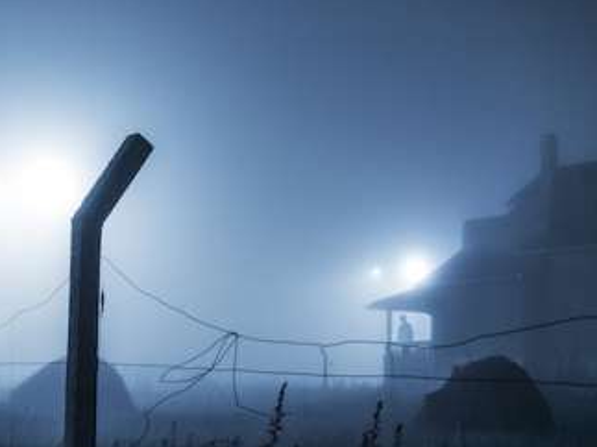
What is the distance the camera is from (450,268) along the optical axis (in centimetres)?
3061

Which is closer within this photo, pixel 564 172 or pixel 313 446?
pixel 313 446

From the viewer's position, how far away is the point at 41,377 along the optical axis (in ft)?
66.4

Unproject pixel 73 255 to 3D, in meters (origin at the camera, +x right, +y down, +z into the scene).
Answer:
(-1.48, 0.21, 4.41)

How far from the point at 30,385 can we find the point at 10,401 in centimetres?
71

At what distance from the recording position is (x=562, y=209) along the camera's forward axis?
30.1 meters

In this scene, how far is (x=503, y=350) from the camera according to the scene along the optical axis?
26.1 m

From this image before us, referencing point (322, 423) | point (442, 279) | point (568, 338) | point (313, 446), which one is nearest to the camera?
point (313, 446)

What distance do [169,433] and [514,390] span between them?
646 cm

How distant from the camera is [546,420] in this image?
12.6 metres

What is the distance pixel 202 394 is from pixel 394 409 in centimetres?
1433

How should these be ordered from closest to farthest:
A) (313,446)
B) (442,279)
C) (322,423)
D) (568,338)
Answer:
(313,446)
(322,423)
(568,338)
(442,279)

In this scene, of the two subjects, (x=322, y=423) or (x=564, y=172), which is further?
(x=564, y=172)

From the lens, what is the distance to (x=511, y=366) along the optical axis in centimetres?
1385

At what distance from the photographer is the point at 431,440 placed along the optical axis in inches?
450

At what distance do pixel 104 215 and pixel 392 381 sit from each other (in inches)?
856

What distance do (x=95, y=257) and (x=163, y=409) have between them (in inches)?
684

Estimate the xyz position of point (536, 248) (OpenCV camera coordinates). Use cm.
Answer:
(933, 95, 2779)

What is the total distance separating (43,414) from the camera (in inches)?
712

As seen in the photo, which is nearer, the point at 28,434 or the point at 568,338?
the point at 28,434

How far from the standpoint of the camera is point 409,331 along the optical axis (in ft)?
134

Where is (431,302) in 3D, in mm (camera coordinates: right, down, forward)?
(5690, 3378, 30390)

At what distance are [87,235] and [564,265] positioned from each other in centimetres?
2505
